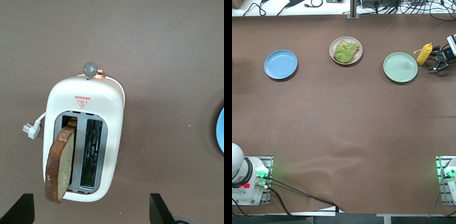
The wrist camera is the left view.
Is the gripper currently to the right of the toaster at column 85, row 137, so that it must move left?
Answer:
Yep.
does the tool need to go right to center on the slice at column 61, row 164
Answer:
Nope.
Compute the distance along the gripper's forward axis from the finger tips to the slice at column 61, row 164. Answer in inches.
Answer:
4.5 in.
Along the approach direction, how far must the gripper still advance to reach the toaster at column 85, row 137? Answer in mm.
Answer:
170 mm.
